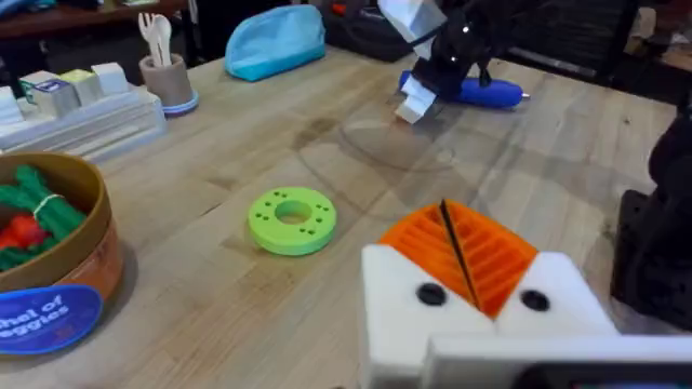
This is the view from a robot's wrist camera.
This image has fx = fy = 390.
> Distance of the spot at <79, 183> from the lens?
~0.322 meters
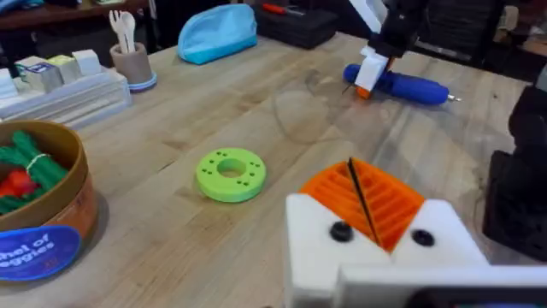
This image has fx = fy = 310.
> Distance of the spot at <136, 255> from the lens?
~0.315 meters
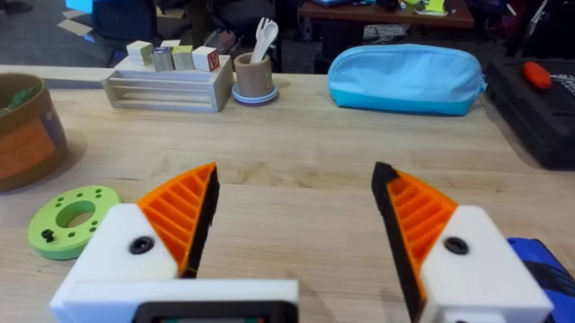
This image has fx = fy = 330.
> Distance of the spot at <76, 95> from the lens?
~0.583 meters
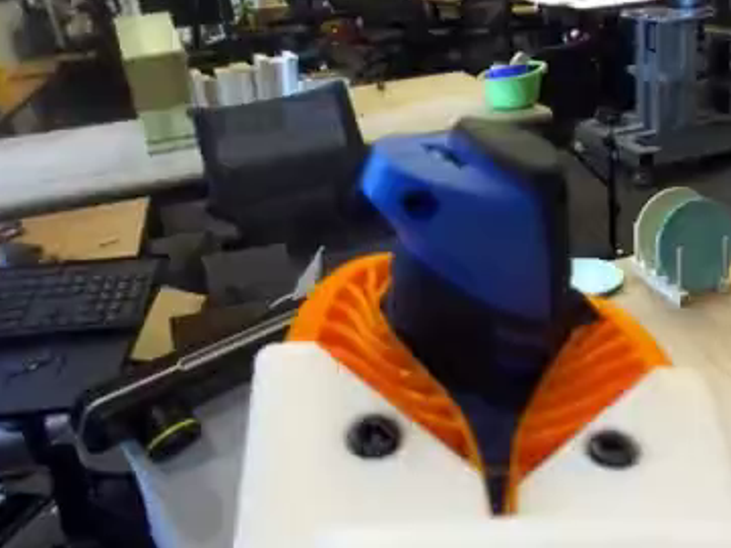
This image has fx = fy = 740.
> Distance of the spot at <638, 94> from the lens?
~4.191 meters
